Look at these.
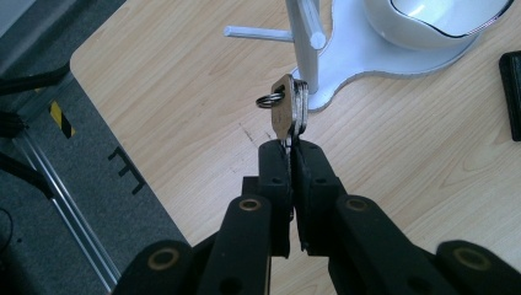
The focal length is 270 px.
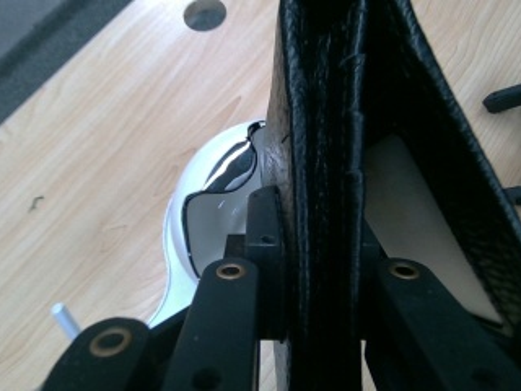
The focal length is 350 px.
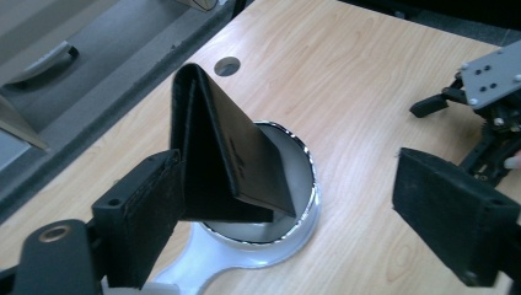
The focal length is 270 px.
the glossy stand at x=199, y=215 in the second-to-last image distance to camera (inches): 8.5
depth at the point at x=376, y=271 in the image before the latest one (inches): 3.0
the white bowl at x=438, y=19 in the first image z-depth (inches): 11.6
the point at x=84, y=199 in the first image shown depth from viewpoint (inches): 44.2
